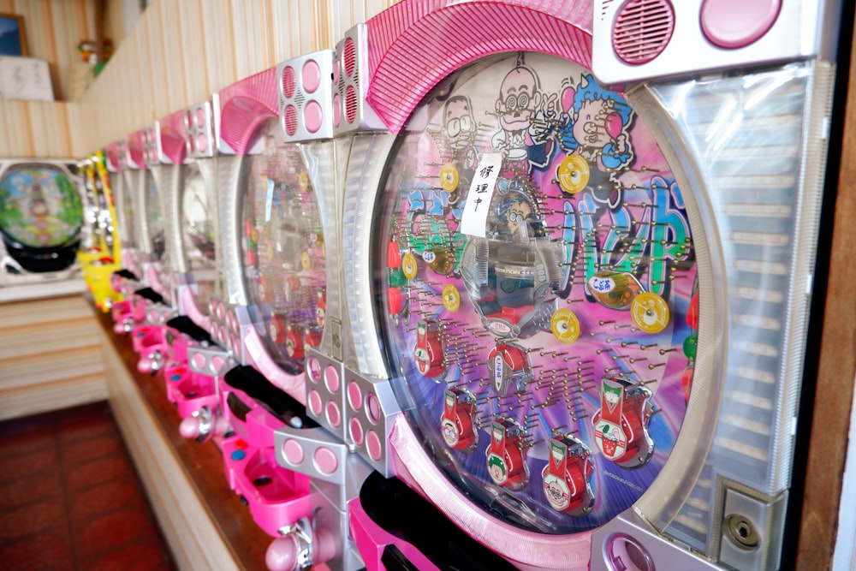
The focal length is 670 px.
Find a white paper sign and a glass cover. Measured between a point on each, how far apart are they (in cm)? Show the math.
White paper sign: at (480, 194), depth ≈ 58.6 cm
Glass cover: at (537, 293), depth ≈ 57.0 cm
Offset in the image plane ≈ 9.7 cm
Depth offset = 58.6 - 57.0 = 1.6 cm
Distance = √(offset in the image plane² + depth offset²) = √(9.7² + 1.6²) = 9.8 cm
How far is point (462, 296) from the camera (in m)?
0.66
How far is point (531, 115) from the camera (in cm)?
55.1
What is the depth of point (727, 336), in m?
0.41
